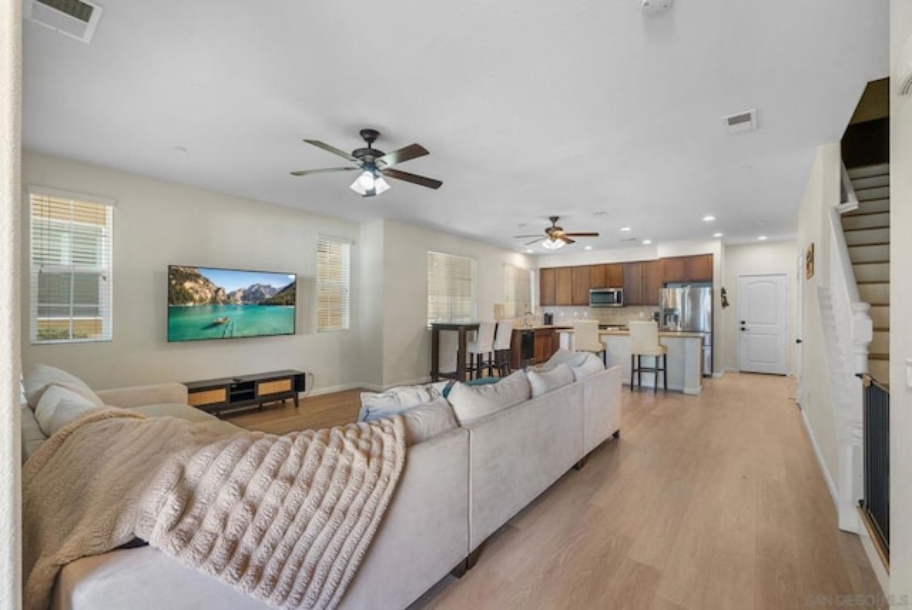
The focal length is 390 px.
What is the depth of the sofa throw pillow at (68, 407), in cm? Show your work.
Edge pixels: (45, 435), (102, 403)
Physical size ≈ 31.4 cm
Size in the image = sqrt((102 - 45)^2 + (435 - 403)^2) = 65 px
Depth = focal length * physical size / size in the image = 390 * 31.4 / 65 = 188.4 cm
